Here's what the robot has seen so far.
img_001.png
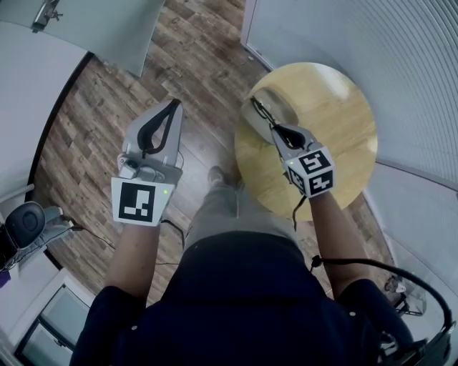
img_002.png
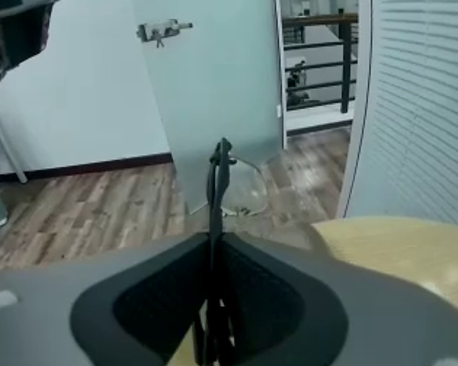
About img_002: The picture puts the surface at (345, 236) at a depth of 0.9 feet.
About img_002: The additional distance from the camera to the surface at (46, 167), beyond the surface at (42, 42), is 5.2 feet.
